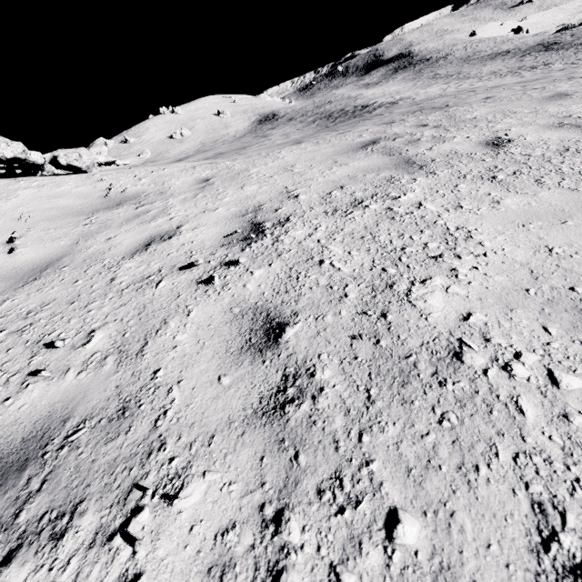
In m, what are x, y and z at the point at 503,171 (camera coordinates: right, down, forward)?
(2.01, -1.13, 2.75)

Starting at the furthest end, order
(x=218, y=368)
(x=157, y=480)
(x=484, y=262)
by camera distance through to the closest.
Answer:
1. (x=484, y=262)
2. (x=218, y=368)
3. (x=157, y=480)

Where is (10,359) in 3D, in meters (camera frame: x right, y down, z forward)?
(-1.67, 0.41, 1.73)

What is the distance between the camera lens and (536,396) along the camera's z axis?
97cm

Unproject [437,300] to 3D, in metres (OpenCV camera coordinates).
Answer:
(0.72, 0.05, 1.44)

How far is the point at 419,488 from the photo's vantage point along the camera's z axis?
32.7 inches

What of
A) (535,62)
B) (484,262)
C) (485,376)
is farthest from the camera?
(535,62)

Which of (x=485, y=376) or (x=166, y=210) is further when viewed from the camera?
(x=166, y=210)

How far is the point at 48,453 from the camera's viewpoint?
115 cm

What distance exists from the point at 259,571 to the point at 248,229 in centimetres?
234

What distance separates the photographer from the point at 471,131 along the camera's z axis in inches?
172

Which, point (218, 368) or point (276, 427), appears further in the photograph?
point (218, 368)

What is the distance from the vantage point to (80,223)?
381cm

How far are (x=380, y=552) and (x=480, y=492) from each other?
318 millimetres

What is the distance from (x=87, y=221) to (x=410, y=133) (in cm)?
528

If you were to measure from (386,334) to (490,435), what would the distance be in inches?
20.5

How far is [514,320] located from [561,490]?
674 mm

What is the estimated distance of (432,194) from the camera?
2596 millimetres

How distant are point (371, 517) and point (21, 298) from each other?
2.99 m

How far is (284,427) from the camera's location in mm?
1050

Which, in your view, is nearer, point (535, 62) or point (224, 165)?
point (224, 165)

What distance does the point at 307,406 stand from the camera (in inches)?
43.4

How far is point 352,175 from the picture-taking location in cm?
354
